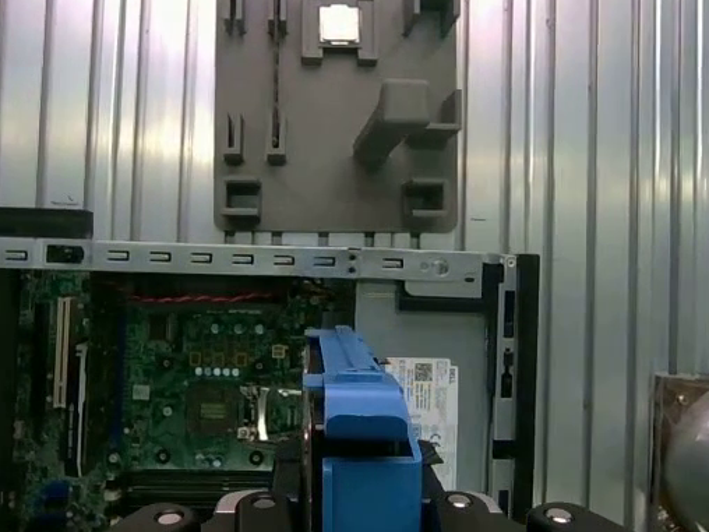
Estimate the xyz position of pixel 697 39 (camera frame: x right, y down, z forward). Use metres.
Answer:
(0.314, -0.208, 0.521)

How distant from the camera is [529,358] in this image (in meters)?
0.317

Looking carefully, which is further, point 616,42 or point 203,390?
point 616,42

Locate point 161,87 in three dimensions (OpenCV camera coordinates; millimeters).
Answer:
(-165, -153, 458)

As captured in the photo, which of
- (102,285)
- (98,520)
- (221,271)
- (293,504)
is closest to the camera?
(293,504)

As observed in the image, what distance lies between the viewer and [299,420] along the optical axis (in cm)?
45.2

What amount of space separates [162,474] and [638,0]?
588mm

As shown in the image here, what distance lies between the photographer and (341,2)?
0.466 meters

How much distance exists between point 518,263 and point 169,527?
0.255 meters

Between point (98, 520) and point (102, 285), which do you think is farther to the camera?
point (98, 520)

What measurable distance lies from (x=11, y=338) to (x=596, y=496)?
50.8 centimetres

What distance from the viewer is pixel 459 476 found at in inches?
12.73

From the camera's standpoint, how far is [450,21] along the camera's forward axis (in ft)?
1.514

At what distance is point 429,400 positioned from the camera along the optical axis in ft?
1.057

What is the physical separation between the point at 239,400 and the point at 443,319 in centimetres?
20.5

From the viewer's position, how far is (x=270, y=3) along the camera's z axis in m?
0.458

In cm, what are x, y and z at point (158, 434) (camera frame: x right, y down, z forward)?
(-15.8, 13.7, 43.9)

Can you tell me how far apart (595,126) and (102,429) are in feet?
1.582

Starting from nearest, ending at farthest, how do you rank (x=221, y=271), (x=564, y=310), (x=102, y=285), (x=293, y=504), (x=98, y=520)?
(x=293, y=504), (x=221, y=271), (x=102, y=285), (x=98, y=520), (x=564, y=310)

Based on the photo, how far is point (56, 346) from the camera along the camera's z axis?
1.390 ft

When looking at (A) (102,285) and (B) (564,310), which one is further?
(B) (564,310)

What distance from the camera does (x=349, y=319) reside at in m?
0.341

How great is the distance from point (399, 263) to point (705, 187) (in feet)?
1.205
